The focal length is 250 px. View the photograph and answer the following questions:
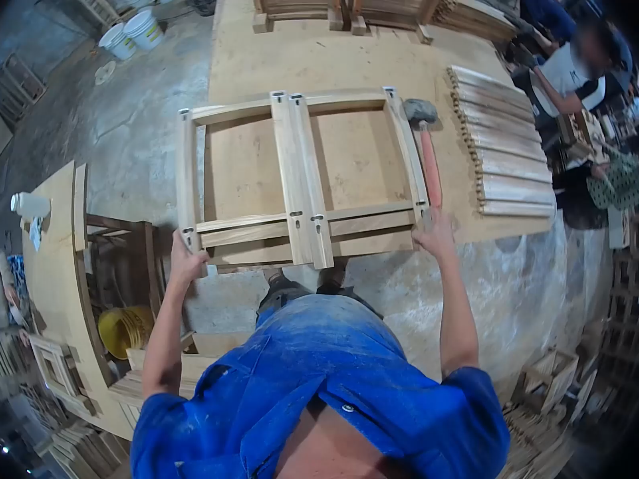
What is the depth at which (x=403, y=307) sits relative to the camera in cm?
141.2

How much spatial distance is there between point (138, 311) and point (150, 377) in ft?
4.214

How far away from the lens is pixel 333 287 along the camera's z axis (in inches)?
53.22

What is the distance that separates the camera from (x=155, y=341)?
36.7cm

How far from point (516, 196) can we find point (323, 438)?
0.813 m

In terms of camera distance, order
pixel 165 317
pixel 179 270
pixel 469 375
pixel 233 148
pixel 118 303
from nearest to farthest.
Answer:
pixel 469 375 → pixel 165 317 → pixel 179 270 → pixel 233 148 → pixel 118 303

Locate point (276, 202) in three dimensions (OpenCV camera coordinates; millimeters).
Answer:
(-107, -93, 602)

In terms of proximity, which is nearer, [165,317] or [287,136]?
[165,317]

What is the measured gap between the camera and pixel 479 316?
143.5 cm

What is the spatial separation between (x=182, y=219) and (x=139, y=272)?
1226 mm

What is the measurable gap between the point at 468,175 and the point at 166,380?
0.897m

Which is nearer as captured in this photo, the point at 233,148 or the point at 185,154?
the point at 185,154

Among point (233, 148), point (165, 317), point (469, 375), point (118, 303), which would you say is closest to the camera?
point (469, 375)

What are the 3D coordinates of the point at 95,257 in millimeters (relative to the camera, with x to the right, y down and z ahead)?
(-1608, 147, 1216)

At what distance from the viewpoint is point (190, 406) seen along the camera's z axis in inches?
8.09

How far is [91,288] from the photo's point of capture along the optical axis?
1117mm

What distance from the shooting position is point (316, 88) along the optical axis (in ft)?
2.008

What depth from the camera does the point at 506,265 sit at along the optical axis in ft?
4.717

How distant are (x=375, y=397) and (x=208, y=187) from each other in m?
0.598

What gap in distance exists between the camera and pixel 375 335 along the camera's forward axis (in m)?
0.360

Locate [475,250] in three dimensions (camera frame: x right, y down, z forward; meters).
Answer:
(1.080, 0.081, 1.448)

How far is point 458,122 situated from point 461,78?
0.182 m
